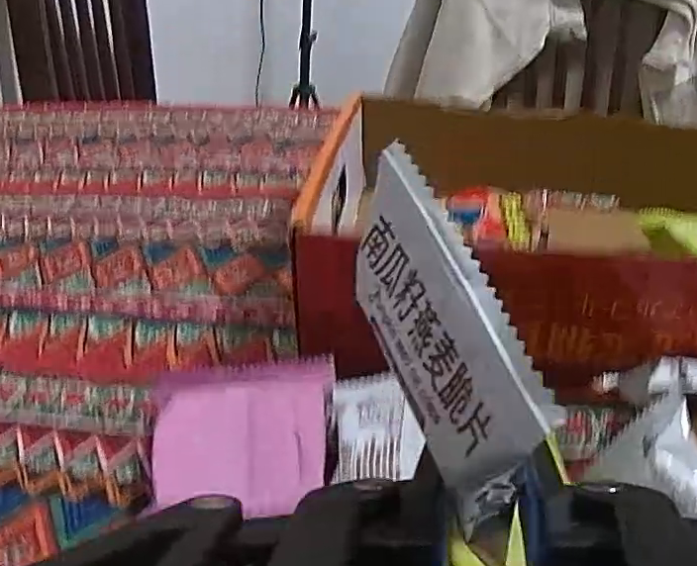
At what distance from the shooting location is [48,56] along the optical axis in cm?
82.7

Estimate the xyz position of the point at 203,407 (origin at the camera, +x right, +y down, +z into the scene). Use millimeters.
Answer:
(-55, 46, 271)

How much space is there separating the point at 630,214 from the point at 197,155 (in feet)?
1.102

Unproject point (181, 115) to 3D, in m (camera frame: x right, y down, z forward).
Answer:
(-0.164, -0.158, 0.688)

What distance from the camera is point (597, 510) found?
93 mm

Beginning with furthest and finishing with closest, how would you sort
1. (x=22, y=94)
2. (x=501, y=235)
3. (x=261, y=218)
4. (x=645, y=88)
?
(x=645, y=88)
(x=22, y=94)
(x=261, y=218)
(x=501, y=235)

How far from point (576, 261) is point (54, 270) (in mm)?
290

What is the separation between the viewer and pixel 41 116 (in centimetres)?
69.5

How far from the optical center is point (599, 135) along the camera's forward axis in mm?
478

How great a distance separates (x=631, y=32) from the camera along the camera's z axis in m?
1.131

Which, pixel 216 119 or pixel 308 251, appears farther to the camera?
pixel 216 119

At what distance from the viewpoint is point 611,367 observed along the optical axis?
308 millimetres

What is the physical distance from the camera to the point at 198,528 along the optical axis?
9.0cm

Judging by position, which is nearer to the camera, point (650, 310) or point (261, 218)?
point (650, 310)

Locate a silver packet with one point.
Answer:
(441, 325)

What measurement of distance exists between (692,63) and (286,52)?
1.036m

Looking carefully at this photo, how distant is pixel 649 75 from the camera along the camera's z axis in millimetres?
1131

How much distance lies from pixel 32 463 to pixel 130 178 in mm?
307
